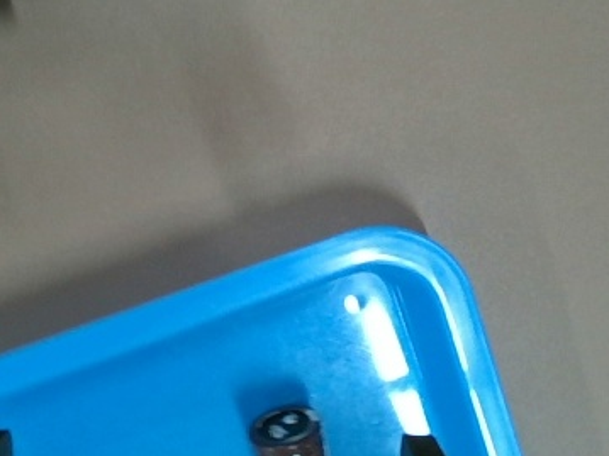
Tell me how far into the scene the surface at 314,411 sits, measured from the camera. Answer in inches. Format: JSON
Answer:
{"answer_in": 10.9}
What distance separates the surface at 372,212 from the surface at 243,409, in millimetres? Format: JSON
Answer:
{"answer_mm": 99}
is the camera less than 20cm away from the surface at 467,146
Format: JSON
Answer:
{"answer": false}
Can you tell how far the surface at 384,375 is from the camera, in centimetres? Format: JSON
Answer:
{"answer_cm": 28.0}
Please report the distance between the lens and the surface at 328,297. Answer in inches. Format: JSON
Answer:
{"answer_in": 10.6}
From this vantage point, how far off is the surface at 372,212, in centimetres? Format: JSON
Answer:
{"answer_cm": 26.5}
